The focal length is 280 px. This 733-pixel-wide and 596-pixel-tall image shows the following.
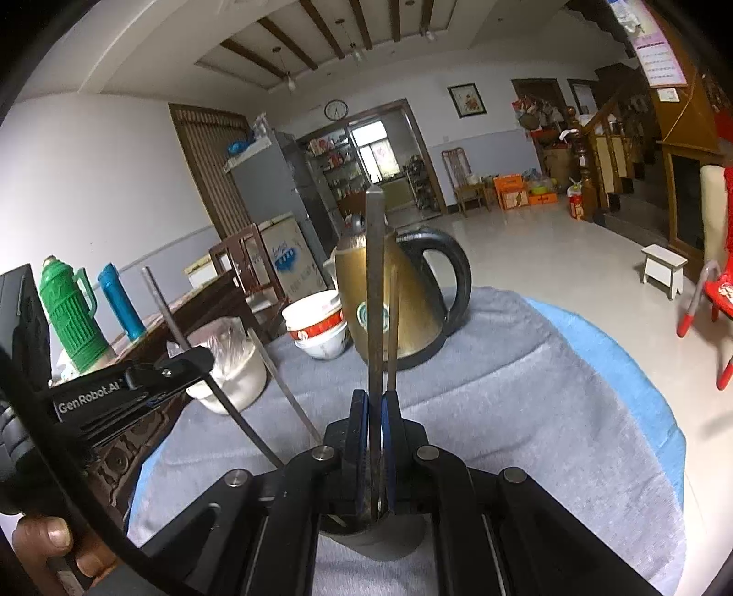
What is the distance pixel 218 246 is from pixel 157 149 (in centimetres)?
130.1

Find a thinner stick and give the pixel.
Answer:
(393, 330)

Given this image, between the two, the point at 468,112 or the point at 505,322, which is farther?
the point at 468,112

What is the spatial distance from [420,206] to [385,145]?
4.089 feet

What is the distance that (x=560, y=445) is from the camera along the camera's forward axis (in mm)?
223

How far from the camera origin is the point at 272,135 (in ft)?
7.401

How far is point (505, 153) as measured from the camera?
11.683ft

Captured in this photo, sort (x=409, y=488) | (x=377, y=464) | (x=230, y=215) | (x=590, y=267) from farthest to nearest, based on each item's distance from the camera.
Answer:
(x=230, y=215), (x=590, y=267), (x=377, y=464), (x=409, y=488)

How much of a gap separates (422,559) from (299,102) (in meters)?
5.035

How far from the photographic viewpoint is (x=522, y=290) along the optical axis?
1595mm

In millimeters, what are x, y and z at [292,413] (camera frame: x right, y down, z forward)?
(-130, 149, 437)

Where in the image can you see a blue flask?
(119, 300)

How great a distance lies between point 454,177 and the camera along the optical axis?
383.7 centimetres

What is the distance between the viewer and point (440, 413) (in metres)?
0.333

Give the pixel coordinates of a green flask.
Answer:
[68, 316]

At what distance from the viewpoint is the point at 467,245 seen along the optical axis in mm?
2633

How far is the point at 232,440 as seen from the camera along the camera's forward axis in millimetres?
421

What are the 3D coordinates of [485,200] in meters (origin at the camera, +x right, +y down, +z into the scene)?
(1.723, -1.842, 3.710)

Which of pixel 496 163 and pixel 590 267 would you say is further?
pixel 496 163

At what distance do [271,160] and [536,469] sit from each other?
3.036 m
